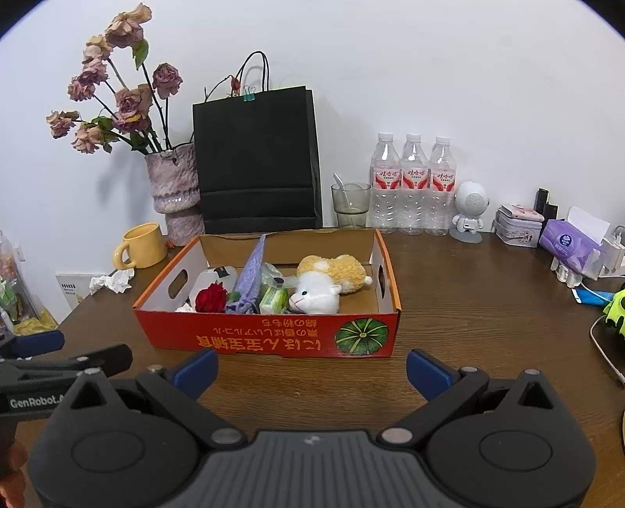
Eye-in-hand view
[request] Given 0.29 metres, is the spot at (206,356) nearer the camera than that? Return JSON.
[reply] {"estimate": true}
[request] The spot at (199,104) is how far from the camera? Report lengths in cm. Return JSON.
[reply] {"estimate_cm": 48.7}
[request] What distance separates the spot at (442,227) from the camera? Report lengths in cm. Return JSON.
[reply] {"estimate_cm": 62.0}
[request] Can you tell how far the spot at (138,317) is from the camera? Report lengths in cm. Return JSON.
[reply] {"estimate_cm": 32.9}
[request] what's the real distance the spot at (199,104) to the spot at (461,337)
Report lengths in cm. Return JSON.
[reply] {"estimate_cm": 63.4}
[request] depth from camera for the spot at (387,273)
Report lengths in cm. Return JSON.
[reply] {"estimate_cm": 37.1}
